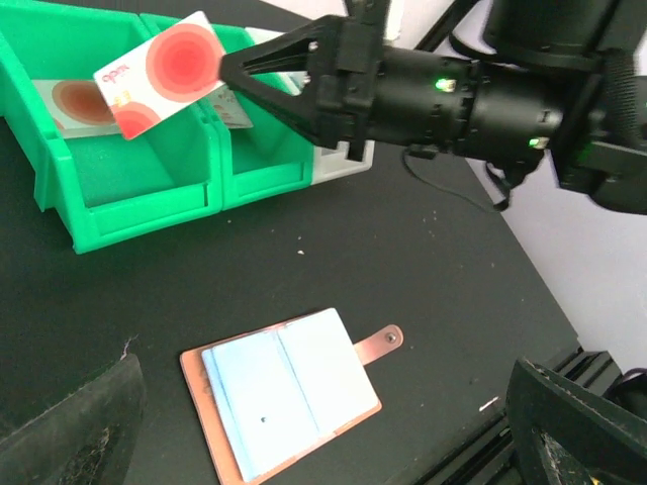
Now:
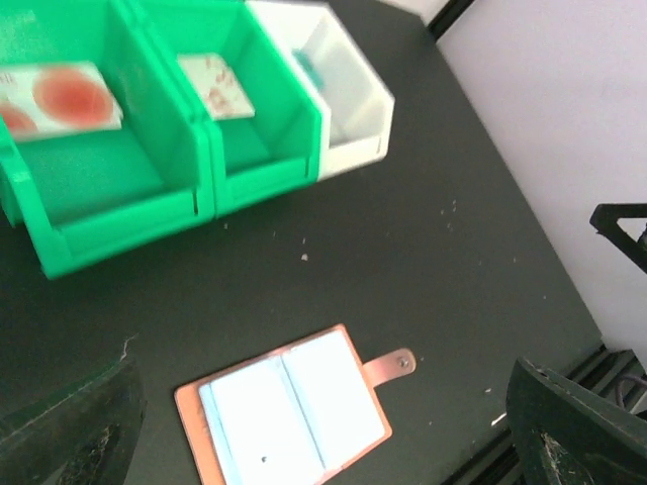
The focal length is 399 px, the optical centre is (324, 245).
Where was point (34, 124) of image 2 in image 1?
[62, 125]
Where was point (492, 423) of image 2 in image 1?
[480, 410]
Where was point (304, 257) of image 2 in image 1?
[300, 251]
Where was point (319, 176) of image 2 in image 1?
[313, 180]
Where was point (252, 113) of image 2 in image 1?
[251, 125]
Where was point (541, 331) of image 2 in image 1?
[521, 330]
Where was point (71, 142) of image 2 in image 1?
[93, 145]
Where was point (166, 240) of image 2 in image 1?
[177, 232]
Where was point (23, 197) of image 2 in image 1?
[65, 175]
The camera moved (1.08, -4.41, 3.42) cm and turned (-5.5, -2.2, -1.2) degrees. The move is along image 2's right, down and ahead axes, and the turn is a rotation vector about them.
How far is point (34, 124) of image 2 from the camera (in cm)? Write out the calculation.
Match in image 1: (62, 125)
Lens distortion: small
Corrected for the turn = (62, 125) rotated by (5.5, 2.2, 1.2) degrees = (78, 80)
Disparity in x = 78 - 34 = 44 px
Pixels from centre = 78 - 324 = -246 px
Depth = (focal length * move right - pixels from centre * move ahead) / disparity = (399 * 1.08 - (-246) * 3.42) / 44 = (430.92 - (-841.32)) / 44 = 1272.24 / 44 = 28.9 cm
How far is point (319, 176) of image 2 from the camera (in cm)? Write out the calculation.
Match in image 1: (313, 180)
Lens distortion: small
Corrected for the turn = (313, 180) rotated by (5.5, 2.2, 1.2) degrees = (330, 140)
Disparity in y = 140 - 176 = -36 px
Pixels from centre = 140 - 245 = -105 px
Depth = (focal length * move down - pixels from centre * move ahead) / disparity = (399 * (-4.41) - (-105) * 3.42) / (-36) = (-1759.59 - (-359.1)) / (-36) = -1400.49 / (-36) = 38.9 cm
